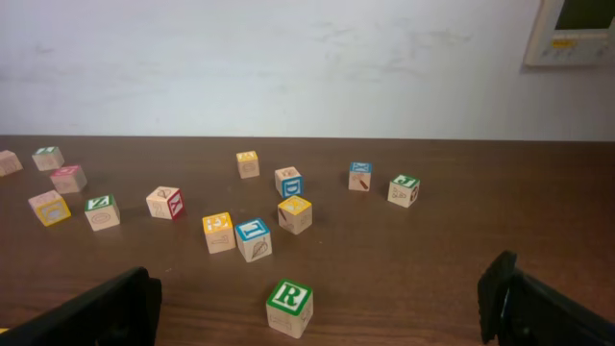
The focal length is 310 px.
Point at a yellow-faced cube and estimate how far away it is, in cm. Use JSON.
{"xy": [48, 205], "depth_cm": 39.4}
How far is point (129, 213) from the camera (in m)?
0.42
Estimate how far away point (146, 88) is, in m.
0.61
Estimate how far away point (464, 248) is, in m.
0.35
